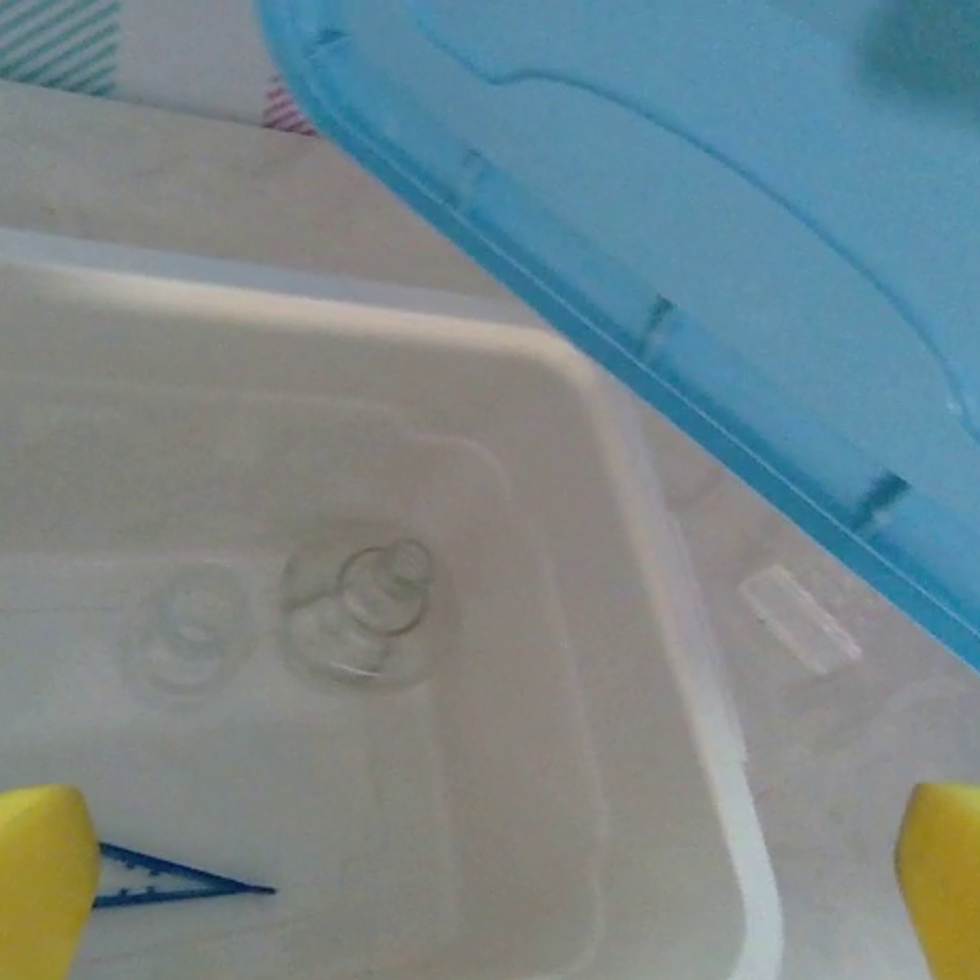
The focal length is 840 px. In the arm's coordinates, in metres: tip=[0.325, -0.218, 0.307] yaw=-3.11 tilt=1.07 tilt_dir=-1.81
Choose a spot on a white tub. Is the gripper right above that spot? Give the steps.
White tub: pixel (672, 618)
Where the gripper would land: (158, 972)
Gap right in the image ≈ 0.118 m
Gap up in the image ≈ 0.094 m
Image right, in the arm's axes = (cos(yaw), sin(yaw)) = (cos(-3.11), sin(-3.11)) = (-1.000, -0.032)
Image up, in the arm's axes = (-sin(yaw), cos(yaw)) = (0.032, -1.000)
Move = gap right × image right + gap up × image up = 0.118 × (-1.000, -0.032) + 0.094 × (0.032, -1.000) = (-0.115, -0.098) m
Target = tip + move = (0.325, -0.218) + (-0.115, -0.098) = (0.210, -0.316) m
Length of the move = √((-0.115)² + (-0.098)²) = 0.151 m
Lined up (within 0.02 m)? 0.151 ≥ 0.02, so no
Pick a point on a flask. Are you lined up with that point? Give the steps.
Flask: pixel (363, 608)
Where the gripper would land: (158, 972)
Gap right in the image ≈ 0.048 m
Gap up in the image ≈ 0.134 m
Image right, in the arm's axes = (cos(yaw), sin(yaw)) = (cos(-3.11), sin(-3.11)) = (-1.000, -0.032)
Image up, in the arm's axes = (-sin(yaw), cos(yaw)) = (0.032, -1.000)
Move = gap right × image right + gap up × image up = 0.048 × (-1.000, -0.032) + 0.134 × (0.032, -1.000) = (-0.044, -0.136) m
Target = tip + move = (0.325, -0.218) + (-0.044, -0.136) = (0.281, -0.354) m
Length of the move = √((-0.044)² + (-0.136)²) = 0.143 m
Lined up (within 0.02 m)? 0.143 ≥ 0.02, so no
